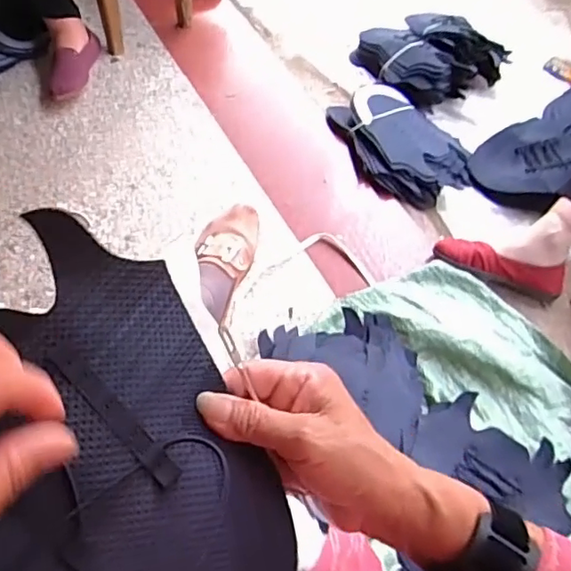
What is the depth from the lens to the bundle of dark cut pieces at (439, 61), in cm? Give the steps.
Edges: (349, 60), (508, 60)
Real size across the line of sight ≈ 37.6 cm
Size in pixels = 508 - 349 = 159 px
Focal length ≈ 580 px
Depth = focal length · real size / size in pixels = 580 · 37.6 / 159 = 137.2 cm
